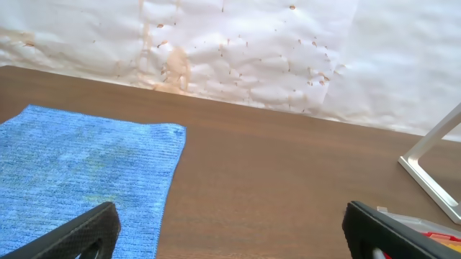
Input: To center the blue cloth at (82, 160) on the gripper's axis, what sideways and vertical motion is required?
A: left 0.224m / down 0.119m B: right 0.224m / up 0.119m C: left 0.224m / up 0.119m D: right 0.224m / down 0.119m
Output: A
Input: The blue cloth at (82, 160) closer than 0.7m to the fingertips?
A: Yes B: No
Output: A
